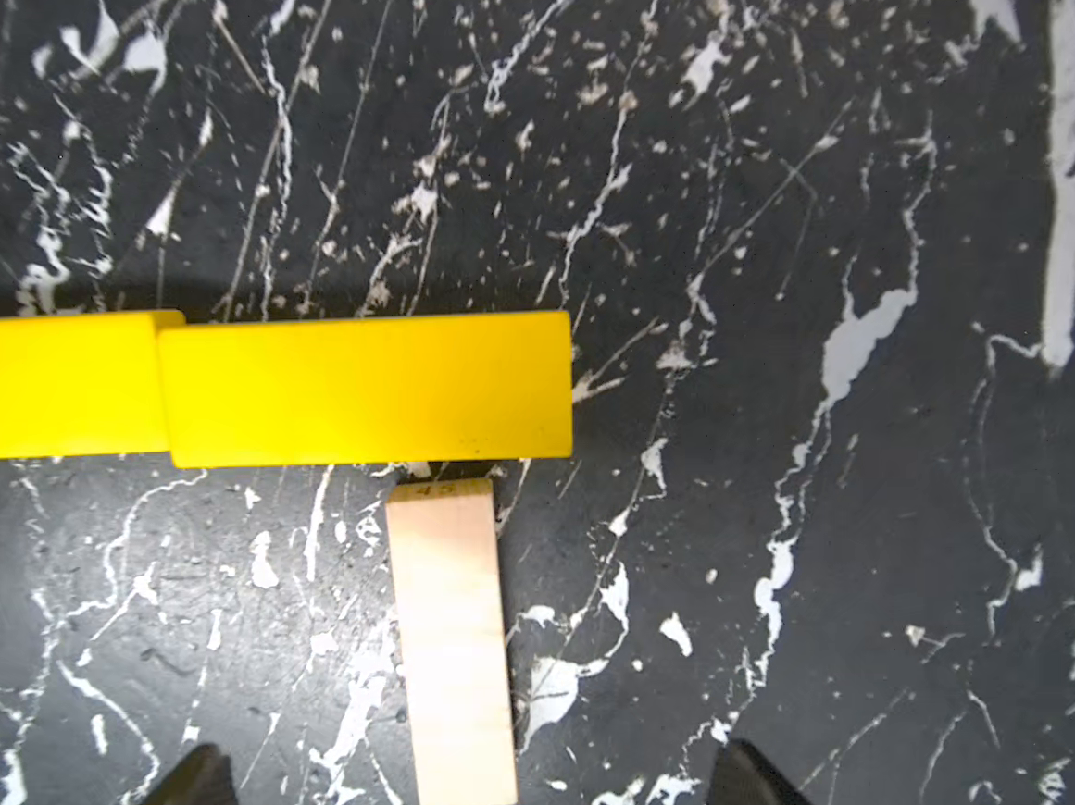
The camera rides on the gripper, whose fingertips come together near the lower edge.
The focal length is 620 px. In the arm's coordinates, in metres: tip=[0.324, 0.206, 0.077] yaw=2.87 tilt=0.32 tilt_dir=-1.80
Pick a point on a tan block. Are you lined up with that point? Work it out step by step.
Tan block: pixel (437, 517)
Where the gripper would land: (483, 614)
Offset right in the picture ≈ -0.011 m
Offset up in the picture ≈ 0.022 m
Picture right, in the arm's axes = (cos(yaw), sin(yaw)) = (cos(2.87), sin(2.87)) = (-0.963, 0.268)
Picture up, in the arm's axes = (-sin(yaw), cos(yaw)) = (-0.268, -0.963)
Move = offset right × picture right + offset up × picture up = -0.011 × (-0.963, 0.268) + 0.022 × (-0.268, -0.963) = (0.005, -0.024) m
New position = tip + move = (0.324, 0.206) + (0.005, -0.024) = (0.329, 0.182) m
Distance to move = √(0.005² + (-0.024)²) = 0.025 m
Lined up (within 0.02 m)? 0.025 ≥ 0.02, so no
